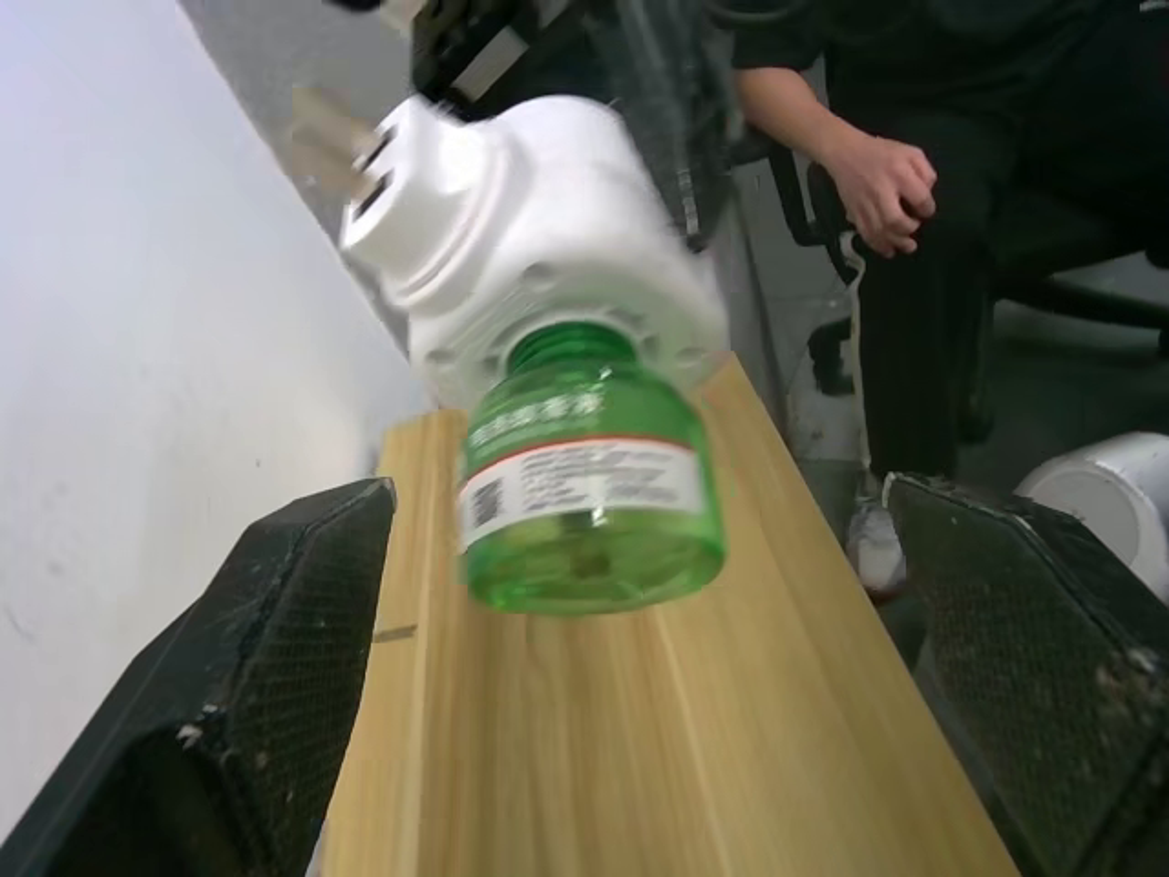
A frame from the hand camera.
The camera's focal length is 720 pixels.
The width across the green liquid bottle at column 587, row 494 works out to 3.6 cm.
